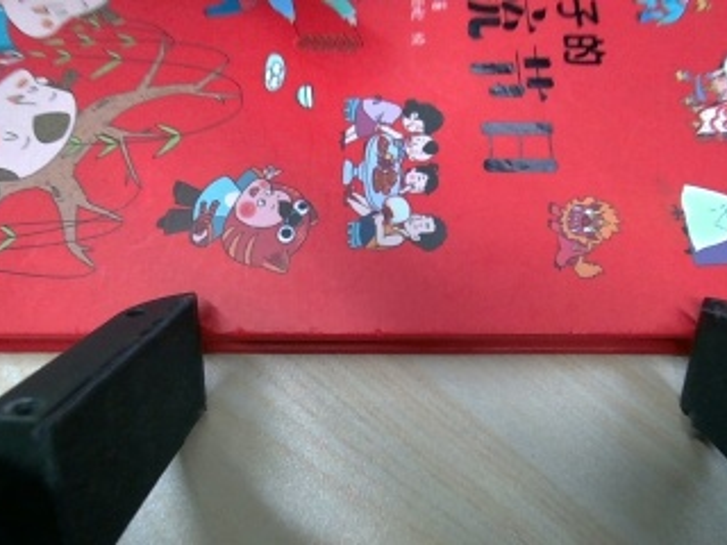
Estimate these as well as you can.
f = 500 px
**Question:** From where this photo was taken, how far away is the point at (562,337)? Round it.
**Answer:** 8 cm

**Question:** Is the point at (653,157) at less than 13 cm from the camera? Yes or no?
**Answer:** yes

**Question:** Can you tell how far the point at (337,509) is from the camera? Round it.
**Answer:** 8 cm

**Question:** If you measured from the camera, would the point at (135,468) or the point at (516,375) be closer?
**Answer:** the point at (135,468)

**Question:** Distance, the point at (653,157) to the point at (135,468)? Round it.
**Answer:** 10 cm

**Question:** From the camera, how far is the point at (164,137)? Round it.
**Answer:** 10 cm

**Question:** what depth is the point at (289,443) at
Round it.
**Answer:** 9 cm

